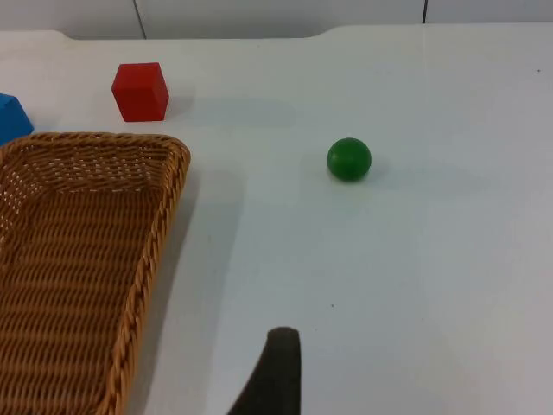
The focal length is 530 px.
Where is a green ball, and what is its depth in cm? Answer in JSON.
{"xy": [350, 159], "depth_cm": 51.5}
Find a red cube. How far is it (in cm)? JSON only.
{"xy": [140, 91], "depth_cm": 59.7}
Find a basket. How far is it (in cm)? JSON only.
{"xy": [168, 199], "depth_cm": 46.0}
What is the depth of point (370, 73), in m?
0.659
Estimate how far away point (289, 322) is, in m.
0.440
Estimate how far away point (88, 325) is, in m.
0.437
